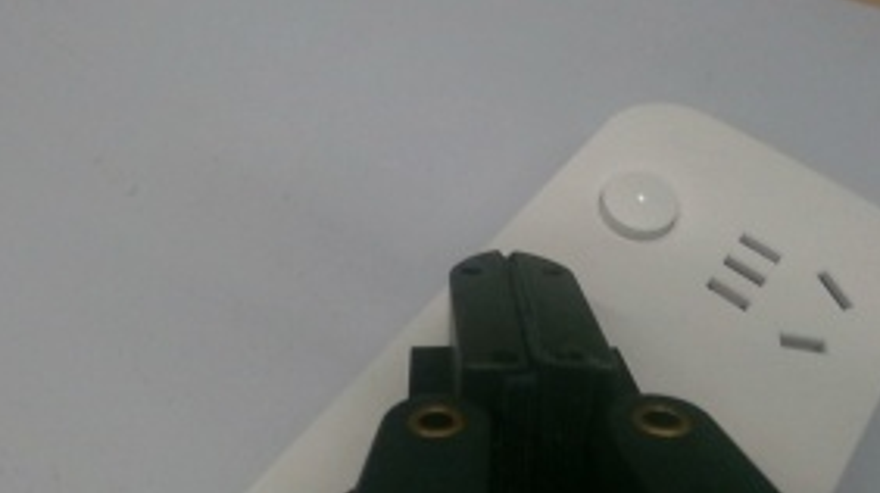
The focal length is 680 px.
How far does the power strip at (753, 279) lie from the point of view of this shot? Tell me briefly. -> The range from the camera to the power strip at (753, 279) is 0.119m.
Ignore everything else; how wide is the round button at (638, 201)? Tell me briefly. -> In reality, the round button at (638, 201) is 0.014m wide.
